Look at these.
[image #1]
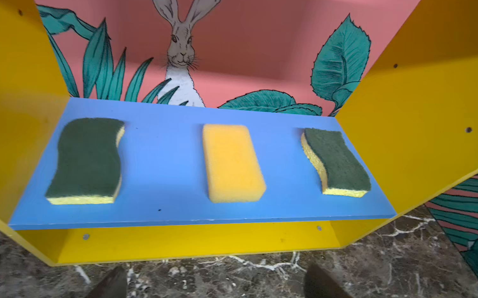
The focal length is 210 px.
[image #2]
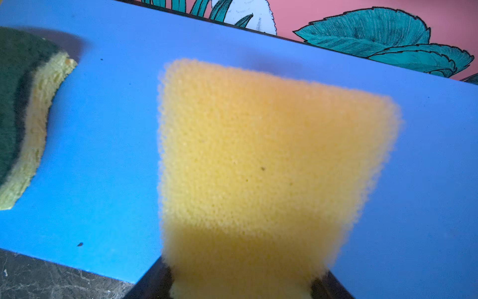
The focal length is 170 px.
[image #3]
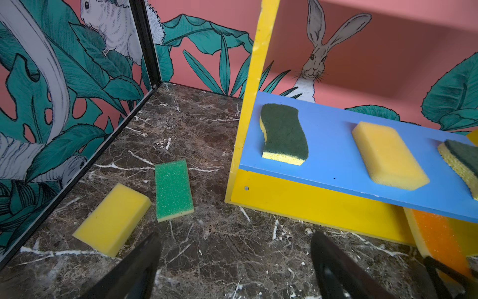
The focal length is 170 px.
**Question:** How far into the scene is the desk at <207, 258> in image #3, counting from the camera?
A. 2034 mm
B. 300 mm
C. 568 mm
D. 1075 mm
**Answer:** B. 300 mm

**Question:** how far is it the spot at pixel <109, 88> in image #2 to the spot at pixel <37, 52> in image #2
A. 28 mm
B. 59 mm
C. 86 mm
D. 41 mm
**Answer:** D. 41 mm

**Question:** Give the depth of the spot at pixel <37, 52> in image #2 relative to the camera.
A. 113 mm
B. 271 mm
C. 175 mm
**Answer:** A. 113 mm

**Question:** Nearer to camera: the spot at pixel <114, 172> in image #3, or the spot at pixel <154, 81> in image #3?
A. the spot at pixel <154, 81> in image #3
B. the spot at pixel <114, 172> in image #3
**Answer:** B. the spot at pixel <114, 172> in image #3

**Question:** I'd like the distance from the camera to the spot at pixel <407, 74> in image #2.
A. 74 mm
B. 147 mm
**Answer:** B. 147 mm

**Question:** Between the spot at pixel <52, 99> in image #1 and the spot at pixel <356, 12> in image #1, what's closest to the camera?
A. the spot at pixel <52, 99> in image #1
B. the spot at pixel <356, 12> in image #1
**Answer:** A. the spot at pixel <52, 99> in image #1

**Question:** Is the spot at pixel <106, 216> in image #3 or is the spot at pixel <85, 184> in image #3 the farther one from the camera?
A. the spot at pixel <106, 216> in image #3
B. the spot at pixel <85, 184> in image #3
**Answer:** B. the spot at pixel <85, 184> in image #3

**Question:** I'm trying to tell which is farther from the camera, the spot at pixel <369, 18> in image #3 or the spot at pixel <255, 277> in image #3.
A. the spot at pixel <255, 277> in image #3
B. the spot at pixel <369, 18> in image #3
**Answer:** B. the spot at pixel <369, 18> in image #3

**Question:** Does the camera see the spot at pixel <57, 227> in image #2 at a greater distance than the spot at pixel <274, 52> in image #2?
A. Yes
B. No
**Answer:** B. No

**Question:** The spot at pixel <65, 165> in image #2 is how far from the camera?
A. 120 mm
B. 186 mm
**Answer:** A. 120 mm

